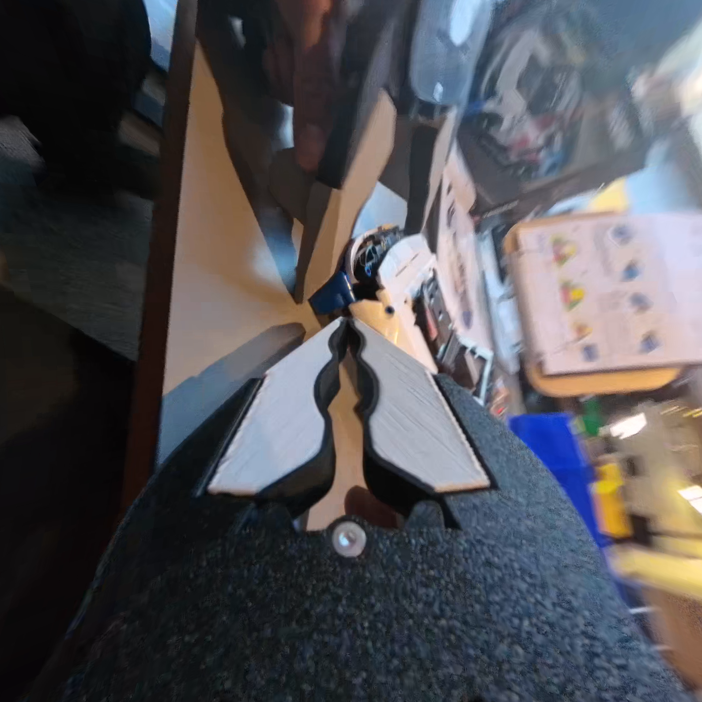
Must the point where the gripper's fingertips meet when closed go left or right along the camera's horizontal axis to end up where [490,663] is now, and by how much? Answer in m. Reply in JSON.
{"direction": "right", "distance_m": 0.019}

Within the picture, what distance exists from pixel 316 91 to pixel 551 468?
2.254ft

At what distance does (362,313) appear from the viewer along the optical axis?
0.17m

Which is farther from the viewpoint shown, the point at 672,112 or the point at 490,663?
the point at 672,112

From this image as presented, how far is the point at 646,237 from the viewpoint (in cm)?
53.8

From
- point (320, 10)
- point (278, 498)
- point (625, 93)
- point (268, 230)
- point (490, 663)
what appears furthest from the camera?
point (625, 93)

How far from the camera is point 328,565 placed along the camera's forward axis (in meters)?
0.05

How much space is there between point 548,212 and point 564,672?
794mm

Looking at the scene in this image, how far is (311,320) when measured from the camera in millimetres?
181

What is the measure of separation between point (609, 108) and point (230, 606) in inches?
27.76

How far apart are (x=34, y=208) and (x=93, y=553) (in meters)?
0.81

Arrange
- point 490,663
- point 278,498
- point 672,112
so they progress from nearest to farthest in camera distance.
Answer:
point 490,663 < point 278,498 < point 672,112

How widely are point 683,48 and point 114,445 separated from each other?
8.37m

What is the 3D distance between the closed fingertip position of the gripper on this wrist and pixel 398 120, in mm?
138

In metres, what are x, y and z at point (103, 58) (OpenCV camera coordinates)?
(-0.278, -0.328, 0.331)

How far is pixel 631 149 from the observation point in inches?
16.75

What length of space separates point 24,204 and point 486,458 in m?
0.92

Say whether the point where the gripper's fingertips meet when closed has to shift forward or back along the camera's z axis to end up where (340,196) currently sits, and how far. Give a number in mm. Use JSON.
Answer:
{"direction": "back", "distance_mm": 21}

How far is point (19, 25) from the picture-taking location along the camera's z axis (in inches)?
10.27

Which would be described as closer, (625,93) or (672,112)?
(625,93)

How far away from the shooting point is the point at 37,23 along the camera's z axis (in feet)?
0.88

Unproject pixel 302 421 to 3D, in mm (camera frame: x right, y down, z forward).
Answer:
(-13, 19, 80)

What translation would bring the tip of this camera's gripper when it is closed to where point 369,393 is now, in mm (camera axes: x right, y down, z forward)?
(7, 28, -52)

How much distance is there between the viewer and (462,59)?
0.476 ft

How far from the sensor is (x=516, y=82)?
552mm

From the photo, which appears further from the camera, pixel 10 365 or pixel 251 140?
pixel 251 140

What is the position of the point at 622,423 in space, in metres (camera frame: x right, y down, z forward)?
(4.005, 1.064, 4.339)
